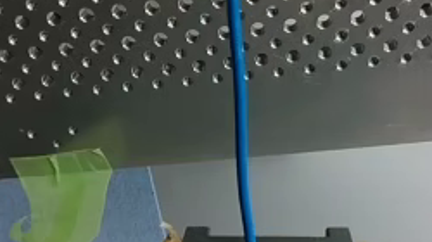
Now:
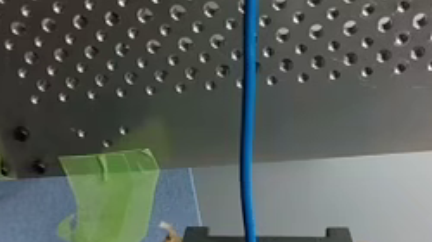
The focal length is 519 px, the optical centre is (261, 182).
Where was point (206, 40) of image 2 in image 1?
[150, 38]
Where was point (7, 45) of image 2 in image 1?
out of view
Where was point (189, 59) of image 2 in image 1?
[135, 58]
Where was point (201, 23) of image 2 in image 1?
[143, 22]
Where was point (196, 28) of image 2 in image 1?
[138, 26]
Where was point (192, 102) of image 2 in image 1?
[142, 101]
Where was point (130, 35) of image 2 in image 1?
[73, 35]
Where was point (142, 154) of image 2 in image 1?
[93, 154]
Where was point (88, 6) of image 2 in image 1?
[29, 6]
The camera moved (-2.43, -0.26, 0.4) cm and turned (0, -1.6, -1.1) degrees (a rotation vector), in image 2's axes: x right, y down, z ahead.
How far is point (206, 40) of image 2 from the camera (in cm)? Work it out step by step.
Match in image 1: (150, 38)
Lens distortion: small
Corrected for the turn = (150, 38) rotated by (0, 1.6, 1.1) degrees = (168, 37)
Disparity in x = 168 - 206 = -38 px
Pixels from centre = 168 - 261 = -93 px
Depth = (focal length * move right - pixels from centre * move ahead) / disparity = (519 * (-2.43) - (-93) * 0.4) / (-38) = (-1261.17 - (-37.2)) / (-38) = -1223.97 / (-38) = 32.2 cm
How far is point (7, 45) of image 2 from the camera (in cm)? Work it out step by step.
Match in image 1: out of view, so can't triangulate
Estimated depth ~ 32.9 cm
